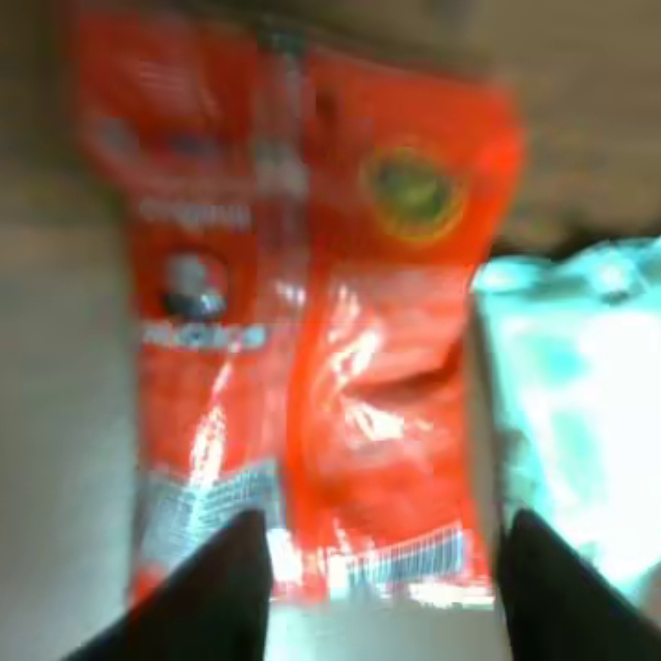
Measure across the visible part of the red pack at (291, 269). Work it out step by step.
Actual span ≈ 16.0 cm
Opposite edges: (283, 597), (297, 37)
Span in the image = sqrt((297 - 283)^2 + (597 - 37)^2) = 560 px
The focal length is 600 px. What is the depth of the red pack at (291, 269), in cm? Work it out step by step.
Depth = focal length * actual span / span in the image = 600 * 16.0 / 560 = 17.1 cm
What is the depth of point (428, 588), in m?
0.191
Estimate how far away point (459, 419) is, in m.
0.191
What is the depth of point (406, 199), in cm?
16.9
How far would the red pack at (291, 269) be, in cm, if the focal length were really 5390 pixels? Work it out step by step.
Depth = focal length * actual span / span in the image = 5390 * 16.0 / 560 = 154.0 cm
